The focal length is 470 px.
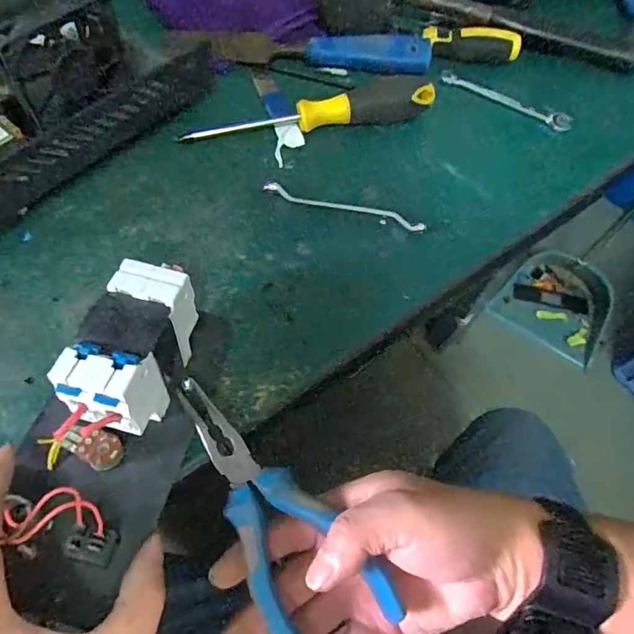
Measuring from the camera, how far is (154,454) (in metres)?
0.254

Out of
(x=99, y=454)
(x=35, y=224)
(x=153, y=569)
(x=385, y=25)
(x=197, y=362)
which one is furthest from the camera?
(x=385, y=25)

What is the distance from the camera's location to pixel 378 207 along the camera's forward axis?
1.161 ft

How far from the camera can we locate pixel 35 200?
1.043 feet

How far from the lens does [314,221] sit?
34.9 centimetres

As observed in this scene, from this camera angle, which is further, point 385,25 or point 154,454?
point 385,25

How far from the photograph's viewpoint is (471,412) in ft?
3.513

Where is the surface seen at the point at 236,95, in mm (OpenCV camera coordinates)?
(-68, -187, 398)

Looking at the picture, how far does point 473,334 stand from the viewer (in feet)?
3.970

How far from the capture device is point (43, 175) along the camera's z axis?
1.026 ft

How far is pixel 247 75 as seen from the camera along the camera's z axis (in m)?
0.410

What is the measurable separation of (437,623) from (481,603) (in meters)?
0.023

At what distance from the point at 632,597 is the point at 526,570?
50mm

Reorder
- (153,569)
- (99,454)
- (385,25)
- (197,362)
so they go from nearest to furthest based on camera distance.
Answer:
(153,569) → (99,454) → (197,362) → (385,25)

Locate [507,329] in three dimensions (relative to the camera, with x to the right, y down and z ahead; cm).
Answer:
(50.5, 3.4, 125.1)

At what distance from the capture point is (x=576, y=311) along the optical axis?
128.6cm

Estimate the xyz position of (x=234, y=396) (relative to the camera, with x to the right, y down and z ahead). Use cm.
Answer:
(-5.0, 4.7, 28.3)

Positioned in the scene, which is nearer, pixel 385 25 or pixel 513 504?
pixel 513 504

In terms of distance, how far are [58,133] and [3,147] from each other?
0.034 meters

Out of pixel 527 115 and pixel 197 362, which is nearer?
pixel 197 362

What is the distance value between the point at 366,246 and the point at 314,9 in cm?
23.5

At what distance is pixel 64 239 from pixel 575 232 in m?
1.242

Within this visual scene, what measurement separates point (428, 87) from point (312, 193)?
0.130m
